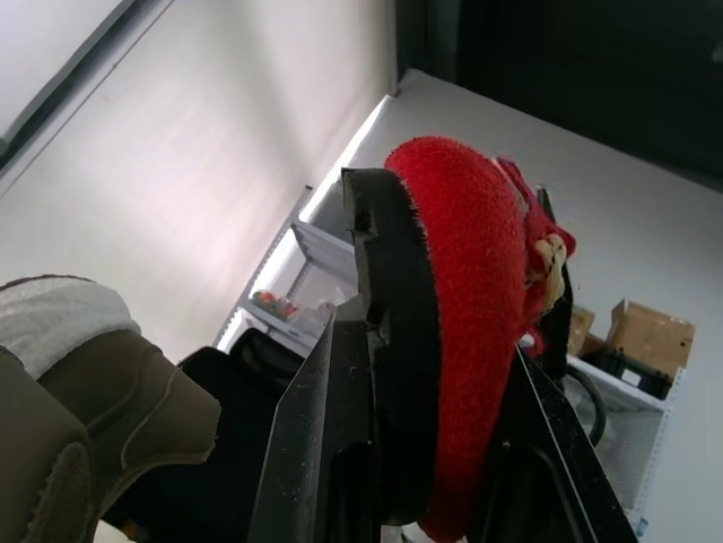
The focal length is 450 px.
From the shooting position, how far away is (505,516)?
62 millimetres

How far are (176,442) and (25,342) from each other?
0.073 meters

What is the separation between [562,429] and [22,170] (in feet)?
3.872

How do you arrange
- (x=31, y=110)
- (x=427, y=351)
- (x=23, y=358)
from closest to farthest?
(x=427, y=351) < (x=23, y=358) < (x=31, y=110)

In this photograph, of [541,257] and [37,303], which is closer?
[541,257]

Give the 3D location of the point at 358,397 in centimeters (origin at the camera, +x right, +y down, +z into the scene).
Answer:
(-0.1, 1.7, 6.2)

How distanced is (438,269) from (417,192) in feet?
0.049

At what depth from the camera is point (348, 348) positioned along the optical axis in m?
0.073

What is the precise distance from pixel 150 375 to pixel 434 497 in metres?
0.176

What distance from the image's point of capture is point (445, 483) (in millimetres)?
63

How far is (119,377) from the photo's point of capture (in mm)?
193

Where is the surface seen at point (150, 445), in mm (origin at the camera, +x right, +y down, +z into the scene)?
(-92, 74, 189)

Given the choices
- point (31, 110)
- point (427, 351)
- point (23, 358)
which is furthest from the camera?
point (31, 110)

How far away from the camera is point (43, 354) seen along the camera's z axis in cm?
17.6

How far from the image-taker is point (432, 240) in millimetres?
65

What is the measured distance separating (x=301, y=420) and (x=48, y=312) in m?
0.173

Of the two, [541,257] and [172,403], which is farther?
[172,403]

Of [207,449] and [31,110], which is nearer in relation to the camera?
[207,449]

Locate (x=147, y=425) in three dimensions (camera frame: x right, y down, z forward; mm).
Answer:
(-94, 66, 190)

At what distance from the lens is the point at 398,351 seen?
2.40 inches

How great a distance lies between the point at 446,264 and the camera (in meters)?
0.062

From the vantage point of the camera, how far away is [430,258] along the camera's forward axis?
0.064 meters

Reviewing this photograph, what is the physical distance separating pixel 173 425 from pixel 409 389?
0.564ft
